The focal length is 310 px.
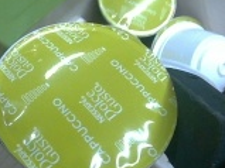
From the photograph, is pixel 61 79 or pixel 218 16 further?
pixel 218 16

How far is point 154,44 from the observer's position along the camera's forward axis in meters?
0.207

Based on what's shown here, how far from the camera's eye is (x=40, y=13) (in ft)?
0.462

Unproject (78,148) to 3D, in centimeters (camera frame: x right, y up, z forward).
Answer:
(-0.8, -1.5, 7.3)

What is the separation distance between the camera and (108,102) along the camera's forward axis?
78 millimetres

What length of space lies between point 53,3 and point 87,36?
6.9 cm

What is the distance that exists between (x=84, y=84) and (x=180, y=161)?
0.036 metres

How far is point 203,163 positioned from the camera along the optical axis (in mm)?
81

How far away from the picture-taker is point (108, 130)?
76mm

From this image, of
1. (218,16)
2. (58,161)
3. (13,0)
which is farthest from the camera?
(218,16)

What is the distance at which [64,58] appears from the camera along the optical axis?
8.1 centimetres

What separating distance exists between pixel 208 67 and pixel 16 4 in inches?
4.53

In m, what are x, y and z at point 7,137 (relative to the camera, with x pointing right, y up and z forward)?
(-0.026, -0.013, 0.073)

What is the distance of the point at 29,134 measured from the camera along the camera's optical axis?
0.239 feet

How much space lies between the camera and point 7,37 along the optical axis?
0.128m
